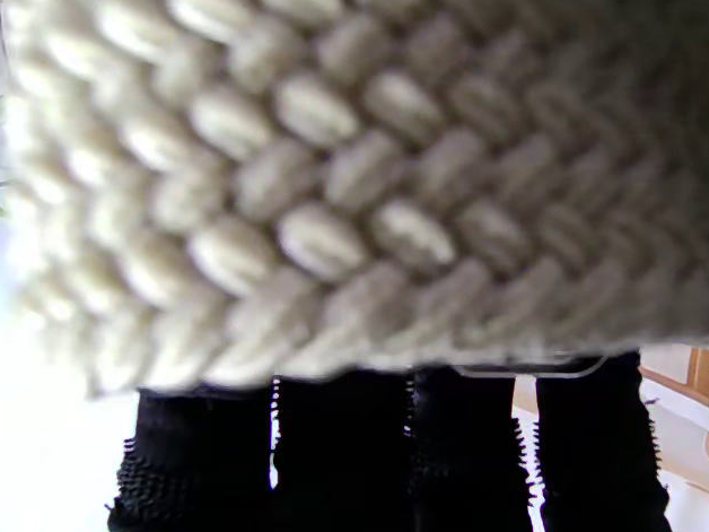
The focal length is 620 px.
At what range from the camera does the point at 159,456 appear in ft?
0.334

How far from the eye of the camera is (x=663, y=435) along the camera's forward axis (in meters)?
0.454

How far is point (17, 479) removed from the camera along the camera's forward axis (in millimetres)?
346

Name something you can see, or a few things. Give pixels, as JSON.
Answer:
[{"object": "belt", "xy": [384, 131]}]

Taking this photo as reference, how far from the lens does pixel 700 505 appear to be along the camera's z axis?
0.461 meters

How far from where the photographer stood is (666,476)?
451 mm

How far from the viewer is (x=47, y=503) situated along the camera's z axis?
1.136 feet

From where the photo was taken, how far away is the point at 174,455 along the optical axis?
101 mm
